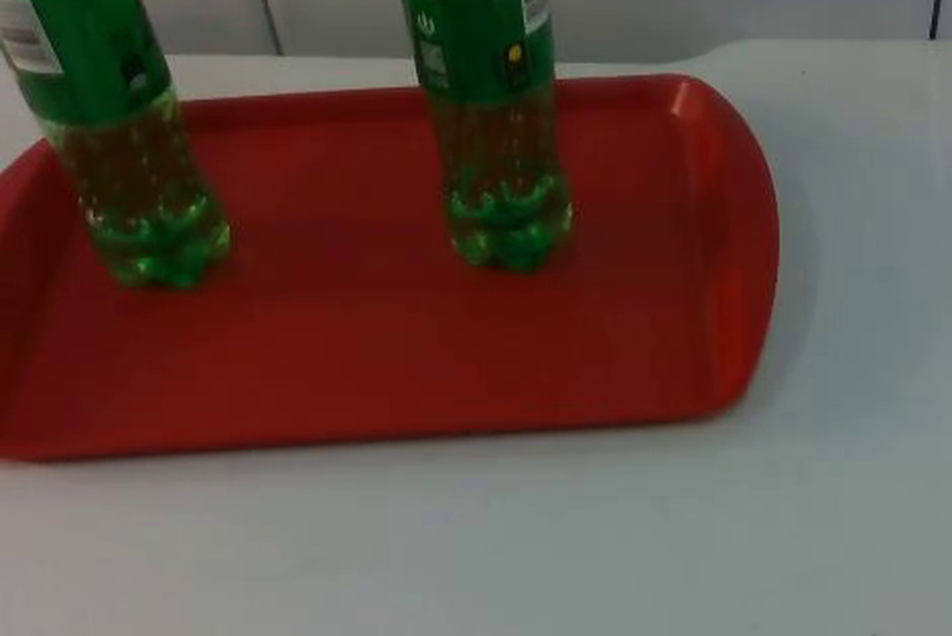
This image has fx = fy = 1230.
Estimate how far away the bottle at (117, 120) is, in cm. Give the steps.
True span: about 5.6 cm
Opposite edges: (53, 146), (175, 98)
Span in the image = sqrt((175 - 53)^2 + (146 - 98)^2) = 131 px
Depth = focal length * true span / span in the image = 1230 * 5.6 / 131 = 52.6 cm
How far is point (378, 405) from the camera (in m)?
0.543
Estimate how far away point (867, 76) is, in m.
0.702
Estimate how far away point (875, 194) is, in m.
0.632
